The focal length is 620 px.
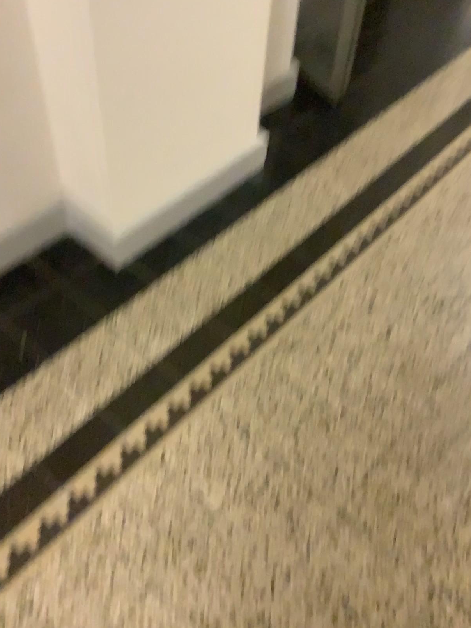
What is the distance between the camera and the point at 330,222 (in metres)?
2.00

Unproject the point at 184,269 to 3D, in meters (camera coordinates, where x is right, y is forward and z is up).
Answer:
(-0.16, 1.94, 0.14)

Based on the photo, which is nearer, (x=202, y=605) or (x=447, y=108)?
(x=202, y=605)

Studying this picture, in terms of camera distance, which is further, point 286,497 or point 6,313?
point 6,313

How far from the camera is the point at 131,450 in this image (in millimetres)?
1489

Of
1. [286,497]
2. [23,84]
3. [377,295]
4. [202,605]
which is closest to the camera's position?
[202,605]

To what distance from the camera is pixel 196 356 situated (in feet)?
5.80

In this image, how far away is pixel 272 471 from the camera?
4.92 ft

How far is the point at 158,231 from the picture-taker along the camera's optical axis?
191 centimetres

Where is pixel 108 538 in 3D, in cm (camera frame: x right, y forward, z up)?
(-27, 134, -48)

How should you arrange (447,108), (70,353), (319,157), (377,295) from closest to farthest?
1. (70,353)
2. (377,295)
3. (319,157)
4. (447,108)

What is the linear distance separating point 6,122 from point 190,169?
0.57m

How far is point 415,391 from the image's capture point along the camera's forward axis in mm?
1653

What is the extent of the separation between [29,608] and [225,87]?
1464mm

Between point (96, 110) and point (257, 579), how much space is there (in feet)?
3.75

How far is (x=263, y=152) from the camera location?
213 cm

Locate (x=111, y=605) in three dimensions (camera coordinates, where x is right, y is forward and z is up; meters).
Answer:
(-0.27, 1.35, -0.63)

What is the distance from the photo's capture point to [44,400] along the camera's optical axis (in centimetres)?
158

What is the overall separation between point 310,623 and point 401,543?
26cm

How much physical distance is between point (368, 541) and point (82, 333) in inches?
36.3

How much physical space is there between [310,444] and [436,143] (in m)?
1.30

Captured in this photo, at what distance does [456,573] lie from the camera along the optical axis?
135 centimetres

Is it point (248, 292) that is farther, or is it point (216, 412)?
point (248, 292)
